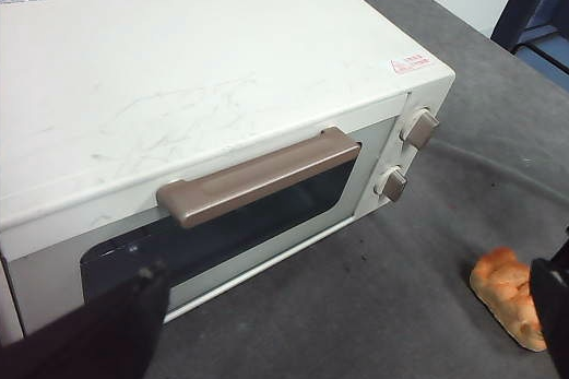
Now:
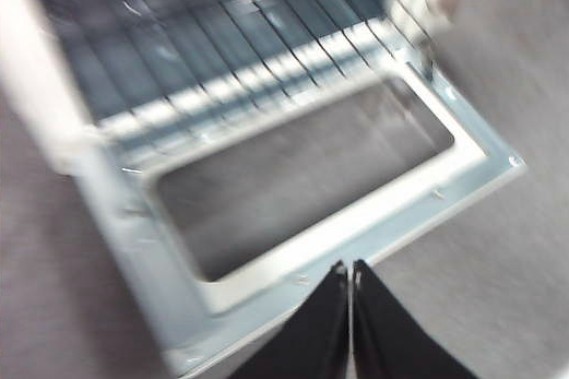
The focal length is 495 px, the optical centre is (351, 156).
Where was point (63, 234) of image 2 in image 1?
out of view
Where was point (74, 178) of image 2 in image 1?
out of view
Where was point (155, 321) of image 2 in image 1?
out of view
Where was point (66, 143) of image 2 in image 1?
hidden
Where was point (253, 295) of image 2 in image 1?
out of view
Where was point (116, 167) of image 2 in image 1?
out of view
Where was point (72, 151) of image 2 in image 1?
hidden
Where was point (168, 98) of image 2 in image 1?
hidden
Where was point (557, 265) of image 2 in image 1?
out of view
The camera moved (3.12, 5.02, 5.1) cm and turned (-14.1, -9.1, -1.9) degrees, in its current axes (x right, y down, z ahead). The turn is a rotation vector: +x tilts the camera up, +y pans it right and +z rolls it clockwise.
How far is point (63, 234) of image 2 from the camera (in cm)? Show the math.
Same point in image 1: out of view, so can't triangulate
Depth by eye ≈ 33.9 cm
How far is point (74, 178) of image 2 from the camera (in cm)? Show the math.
Same point in image 1: out of view, so can't triangulate
Depth by eye ≈ 36.1 cm
